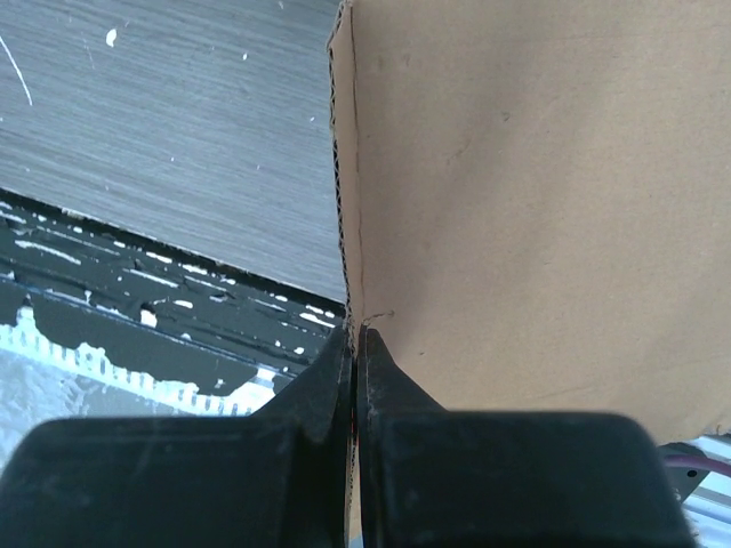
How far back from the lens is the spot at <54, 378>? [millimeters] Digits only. 363
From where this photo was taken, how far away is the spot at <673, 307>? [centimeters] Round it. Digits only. 25
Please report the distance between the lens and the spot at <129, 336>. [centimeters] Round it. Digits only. 34
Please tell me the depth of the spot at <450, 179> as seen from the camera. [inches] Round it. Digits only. 9
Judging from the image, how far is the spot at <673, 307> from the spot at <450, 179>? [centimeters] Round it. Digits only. 15
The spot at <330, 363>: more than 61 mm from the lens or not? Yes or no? yes
